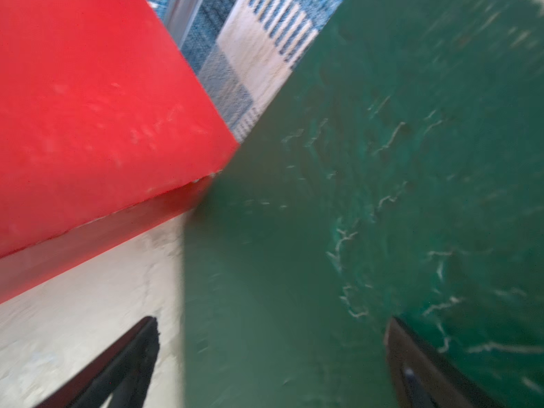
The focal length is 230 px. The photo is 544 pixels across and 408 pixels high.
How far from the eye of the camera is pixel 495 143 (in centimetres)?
7.8

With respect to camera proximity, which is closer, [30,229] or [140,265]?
[30,229]

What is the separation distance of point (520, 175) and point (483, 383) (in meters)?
0.063

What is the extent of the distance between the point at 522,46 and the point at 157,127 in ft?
0.797

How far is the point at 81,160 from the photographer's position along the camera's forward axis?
6.59 inches

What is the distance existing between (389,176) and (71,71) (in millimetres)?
249

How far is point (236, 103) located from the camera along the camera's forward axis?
445 millimetres

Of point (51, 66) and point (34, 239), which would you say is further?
point (51, 66)

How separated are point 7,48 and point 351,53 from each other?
0.237 metres

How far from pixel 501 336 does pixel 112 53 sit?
0.322m

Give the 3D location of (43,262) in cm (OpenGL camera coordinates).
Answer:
(-16.2, -3.9, -16.8)

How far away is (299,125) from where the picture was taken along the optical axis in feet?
0.468

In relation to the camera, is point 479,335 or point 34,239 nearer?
point 479,335

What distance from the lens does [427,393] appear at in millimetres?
80

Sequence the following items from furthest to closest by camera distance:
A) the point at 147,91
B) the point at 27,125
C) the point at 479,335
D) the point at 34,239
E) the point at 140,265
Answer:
1. the point at 140,265
2. the point at 147,91
3. the point at 27,125
4. the point at 34,239
5. the point at 479,335

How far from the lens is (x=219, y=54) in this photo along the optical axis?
17.01 inches

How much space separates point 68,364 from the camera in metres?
0.204

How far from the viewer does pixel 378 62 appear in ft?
0.359

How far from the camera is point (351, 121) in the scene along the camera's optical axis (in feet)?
0.388

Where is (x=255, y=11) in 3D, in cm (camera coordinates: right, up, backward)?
(-2.5, 28.9, -36.5)

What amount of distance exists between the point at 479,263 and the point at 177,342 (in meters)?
0.282

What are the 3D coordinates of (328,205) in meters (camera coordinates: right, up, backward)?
(0.030, -0.001, -0.126)

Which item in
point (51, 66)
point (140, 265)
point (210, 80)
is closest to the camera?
point (51, 66)
